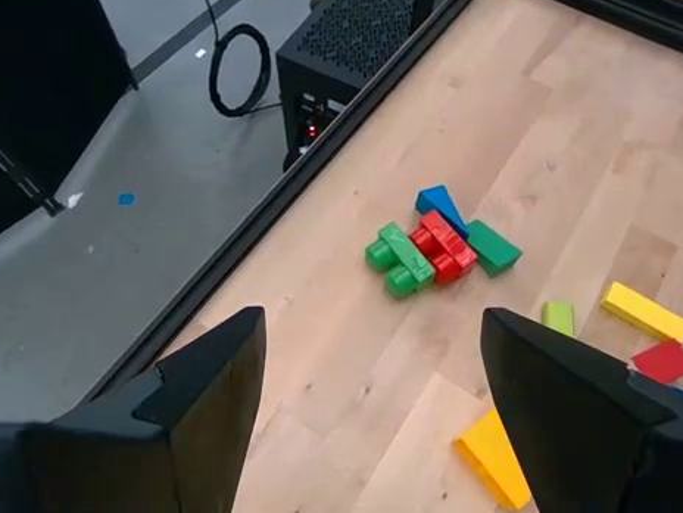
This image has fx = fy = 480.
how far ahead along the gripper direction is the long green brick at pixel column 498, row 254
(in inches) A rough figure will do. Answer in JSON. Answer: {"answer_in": 13}
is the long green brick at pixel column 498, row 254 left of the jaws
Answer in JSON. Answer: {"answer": false}
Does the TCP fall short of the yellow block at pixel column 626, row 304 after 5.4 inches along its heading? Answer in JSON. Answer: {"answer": true}
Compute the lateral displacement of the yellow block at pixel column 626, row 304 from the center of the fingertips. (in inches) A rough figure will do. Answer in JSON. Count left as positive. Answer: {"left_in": -10}
